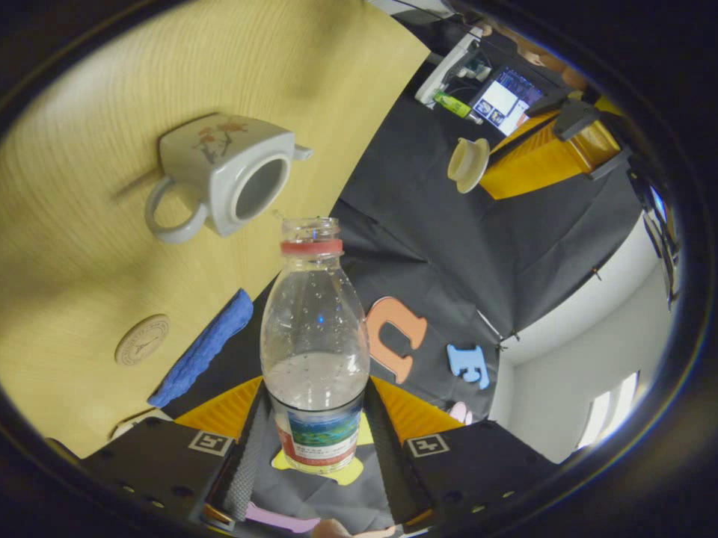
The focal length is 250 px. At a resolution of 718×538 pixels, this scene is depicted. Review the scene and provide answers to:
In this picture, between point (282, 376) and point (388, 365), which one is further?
point (388, 365)

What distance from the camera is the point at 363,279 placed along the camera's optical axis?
79.2cm

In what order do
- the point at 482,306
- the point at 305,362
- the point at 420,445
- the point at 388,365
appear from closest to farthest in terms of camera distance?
the point at 420,445, the point at 305,362, the point at 388,365, the point at 482,306

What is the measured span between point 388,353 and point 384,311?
0.155 metres

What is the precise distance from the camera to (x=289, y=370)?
9.7cm

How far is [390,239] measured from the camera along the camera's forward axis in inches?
34.85

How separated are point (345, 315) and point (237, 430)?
0.073 meters

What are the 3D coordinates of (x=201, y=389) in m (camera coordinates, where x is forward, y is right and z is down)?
(0.467, -0.398, 0.352)

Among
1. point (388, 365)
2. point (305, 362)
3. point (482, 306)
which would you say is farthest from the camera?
point (482, 306)

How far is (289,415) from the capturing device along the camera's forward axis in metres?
0.099

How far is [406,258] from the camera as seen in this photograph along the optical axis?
0.886 metres

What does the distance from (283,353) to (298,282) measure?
3.7 cm

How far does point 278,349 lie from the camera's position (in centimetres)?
9.8

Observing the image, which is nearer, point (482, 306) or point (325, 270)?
point (325, 270)

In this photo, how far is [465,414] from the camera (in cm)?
71.4

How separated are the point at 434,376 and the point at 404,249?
0.524 m

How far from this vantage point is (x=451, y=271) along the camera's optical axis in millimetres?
959

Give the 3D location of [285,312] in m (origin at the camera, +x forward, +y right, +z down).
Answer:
(0.100, -0.031, 0.021)

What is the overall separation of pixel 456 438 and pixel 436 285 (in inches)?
34.47

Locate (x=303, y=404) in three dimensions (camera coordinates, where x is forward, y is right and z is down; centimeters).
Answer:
(9.7, -2.4, 7.2)

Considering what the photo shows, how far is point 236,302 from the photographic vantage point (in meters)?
0.421

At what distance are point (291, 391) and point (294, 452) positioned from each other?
61mm
